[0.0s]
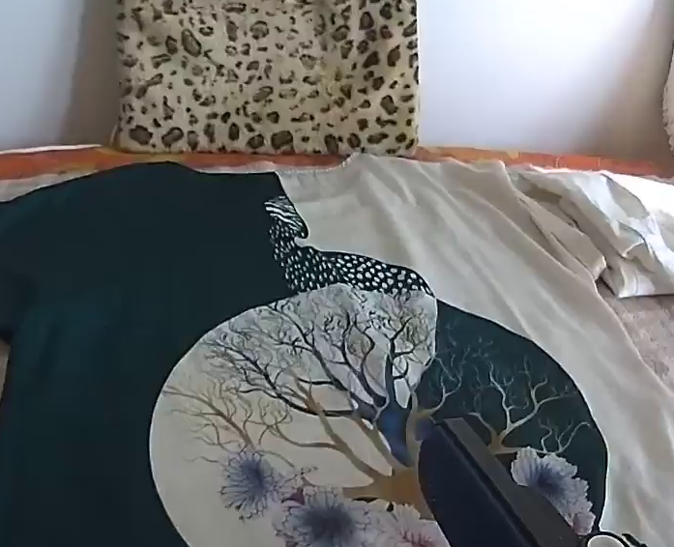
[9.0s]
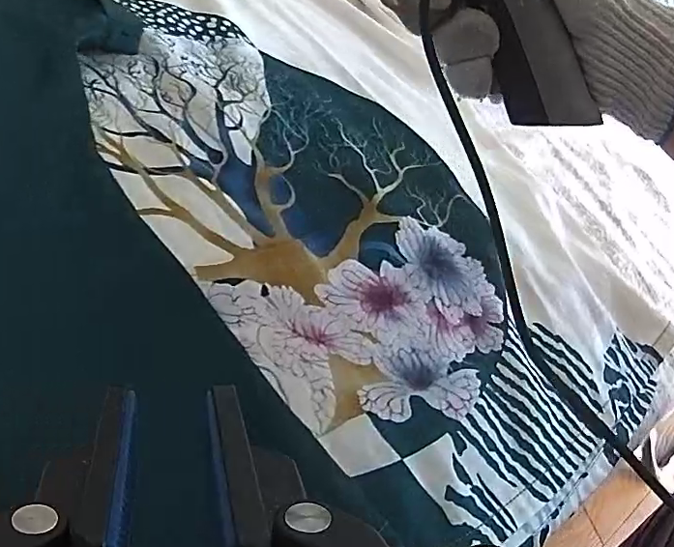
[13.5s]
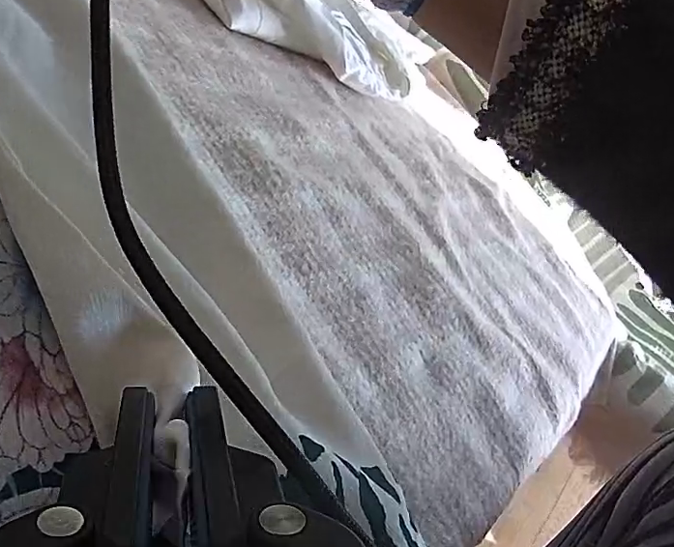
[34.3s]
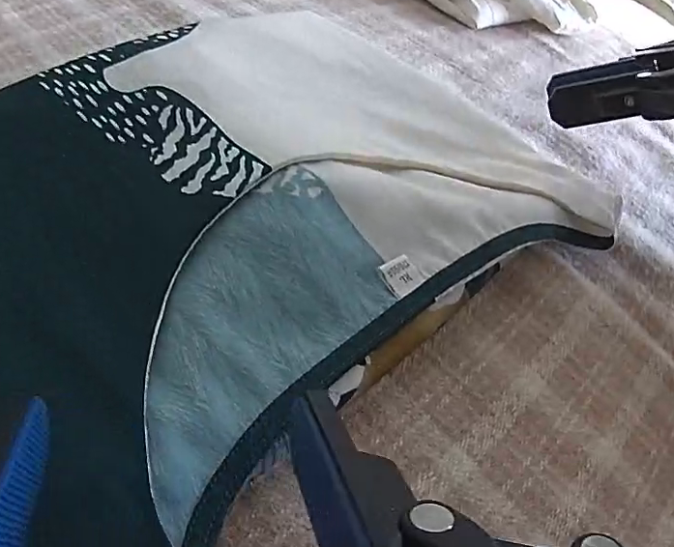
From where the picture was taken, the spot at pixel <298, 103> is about twenty-six centimetres away.
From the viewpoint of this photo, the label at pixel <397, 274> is twenty-one centimetres away.
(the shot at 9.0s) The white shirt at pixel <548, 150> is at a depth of forty-seven centimetres.
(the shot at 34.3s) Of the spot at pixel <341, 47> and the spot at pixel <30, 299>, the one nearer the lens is the spot at pixel <30, 299>.
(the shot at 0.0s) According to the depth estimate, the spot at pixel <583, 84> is eighty-nine centimetres from the camera.
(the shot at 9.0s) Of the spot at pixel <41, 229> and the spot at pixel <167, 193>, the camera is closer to the spot at pixel <41, 229>.
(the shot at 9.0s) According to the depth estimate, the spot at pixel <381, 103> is thirty-eight centimetres from the camera.
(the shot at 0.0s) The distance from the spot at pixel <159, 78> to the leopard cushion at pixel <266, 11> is fifteen centimetres.
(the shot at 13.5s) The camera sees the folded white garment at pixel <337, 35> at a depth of thirty-eight centimetres.
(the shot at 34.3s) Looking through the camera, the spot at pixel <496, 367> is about twenty-one centimetres away.
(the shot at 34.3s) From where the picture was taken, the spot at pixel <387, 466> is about nine centimetres away.
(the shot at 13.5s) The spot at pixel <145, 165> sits nineteen centimetres from the camera.
